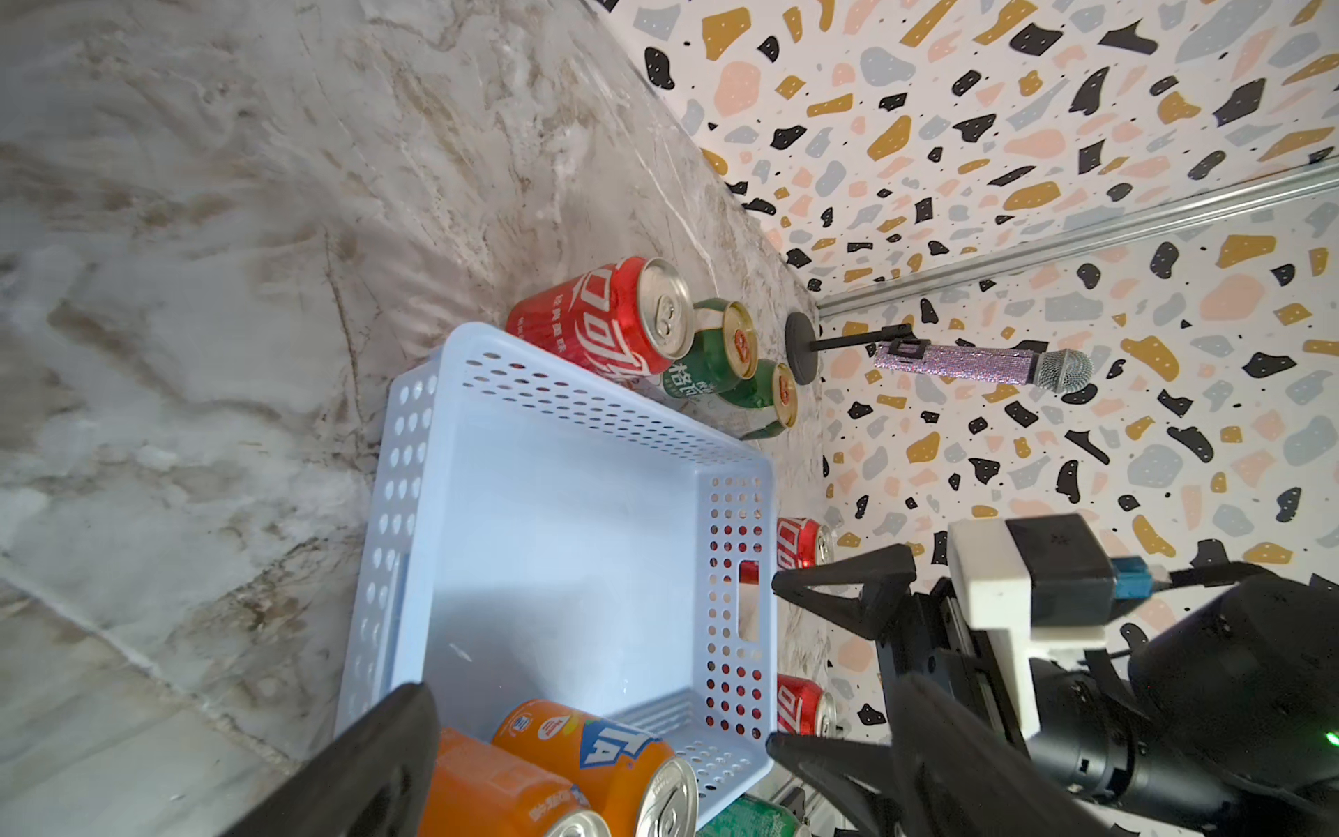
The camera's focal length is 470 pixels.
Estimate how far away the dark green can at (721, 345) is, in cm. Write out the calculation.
Physical span ≈ 6.8 cm
Opposite edges: (698, 395), (740, 304)
Span in pixels = √((740 - 698)² + (395 - 304)²) = 100 px
Depth = focal length × physical span / span in pixels = 470 × 6.8 / 100 = 32.0 cm
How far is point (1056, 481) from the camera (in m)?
0.71
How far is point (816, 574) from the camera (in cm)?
27.0
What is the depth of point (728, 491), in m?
0.46
